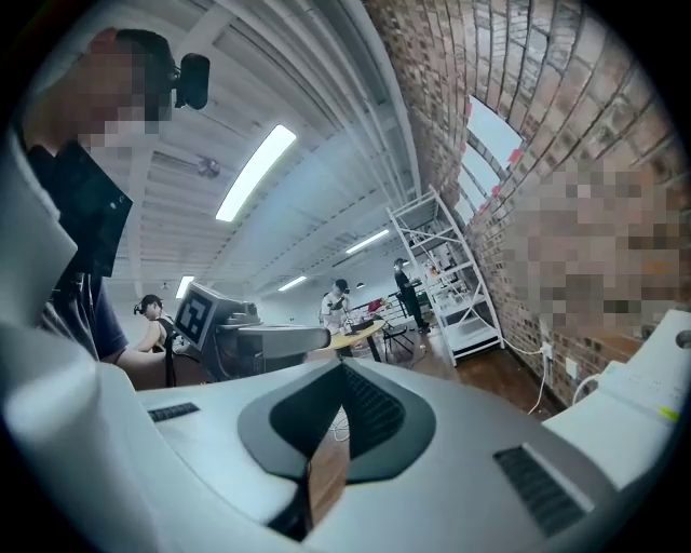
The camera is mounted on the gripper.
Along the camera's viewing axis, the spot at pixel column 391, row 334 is 2.42m out.
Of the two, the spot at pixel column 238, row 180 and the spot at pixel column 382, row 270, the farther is the spot at pixel column 382, row 270.
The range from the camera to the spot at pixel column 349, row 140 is 1.73m.
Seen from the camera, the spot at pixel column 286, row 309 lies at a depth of 4.74m.
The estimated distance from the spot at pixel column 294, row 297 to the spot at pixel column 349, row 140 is 4.19m.
